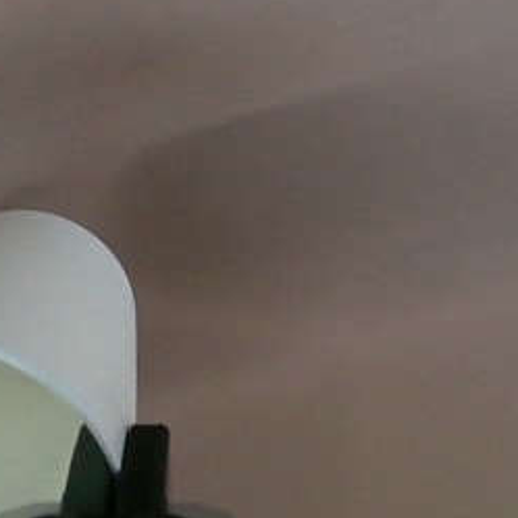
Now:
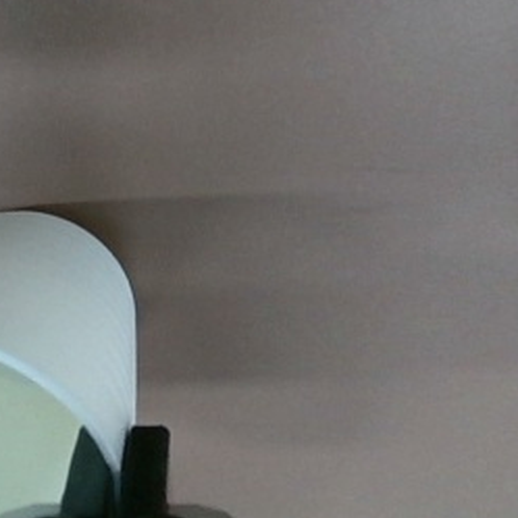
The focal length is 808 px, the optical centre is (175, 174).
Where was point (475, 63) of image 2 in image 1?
out of view
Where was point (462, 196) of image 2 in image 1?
out of view
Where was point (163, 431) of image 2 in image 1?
on the gripper
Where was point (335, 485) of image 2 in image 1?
out of view
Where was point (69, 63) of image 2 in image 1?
out of view
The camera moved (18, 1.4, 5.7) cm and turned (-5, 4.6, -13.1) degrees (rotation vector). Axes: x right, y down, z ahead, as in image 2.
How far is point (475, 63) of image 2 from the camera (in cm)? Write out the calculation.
In image 1: out of view, so can't triangulate
Estimated depth ≈ 18.7 cm
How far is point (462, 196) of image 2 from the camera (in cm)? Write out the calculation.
In image 1: out of view, so can't triangulate
Estimated depth ≈ 19.8 cm
